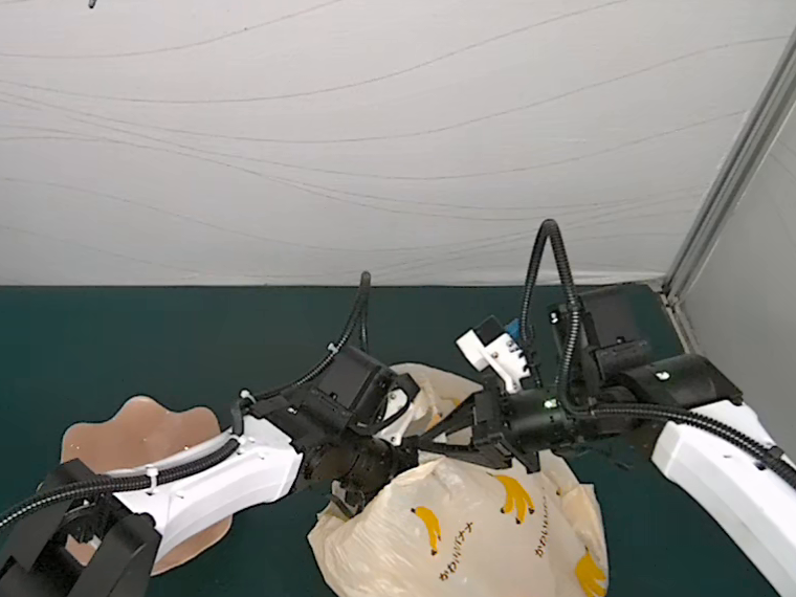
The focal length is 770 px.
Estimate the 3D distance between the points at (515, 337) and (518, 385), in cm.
5.1
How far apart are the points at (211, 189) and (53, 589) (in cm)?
73.6
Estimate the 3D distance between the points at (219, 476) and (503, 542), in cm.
35.1
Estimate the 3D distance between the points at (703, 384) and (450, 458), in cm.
23.4
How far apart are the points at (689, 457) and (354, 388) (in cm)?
28.6
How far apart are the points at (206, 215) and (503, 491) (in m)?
0.622
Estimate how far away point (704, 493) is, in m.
0.542
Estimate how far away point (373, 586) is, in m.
0.756
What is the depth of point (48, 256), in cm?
122.3
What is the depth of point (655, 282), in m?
1.289
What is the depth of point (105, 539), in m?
0.539
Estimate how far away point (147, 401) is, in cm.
102.7
